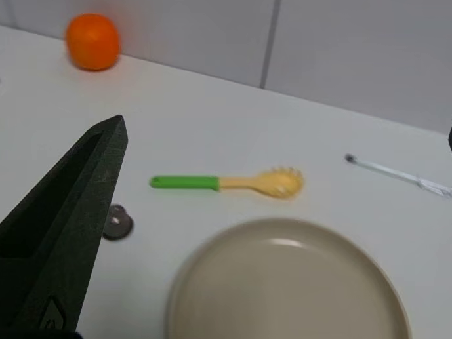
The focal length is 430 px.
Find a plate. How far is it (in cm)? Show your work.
Pixel: (286, 303)
Edge pixels: (170, 294), (397, 297)
Span in the image = sqrt((397 - 170)^2 + (297 - 294)^2) = 227 px
Real span ≈ 21.0 cm
Distance = focal length * real span / span in the image = 430 * 21.0 / 227 = 39.8 cm
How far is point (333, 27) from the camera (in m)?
0.540
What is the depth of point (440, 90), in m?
0.568
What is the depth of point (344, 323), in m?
0.398
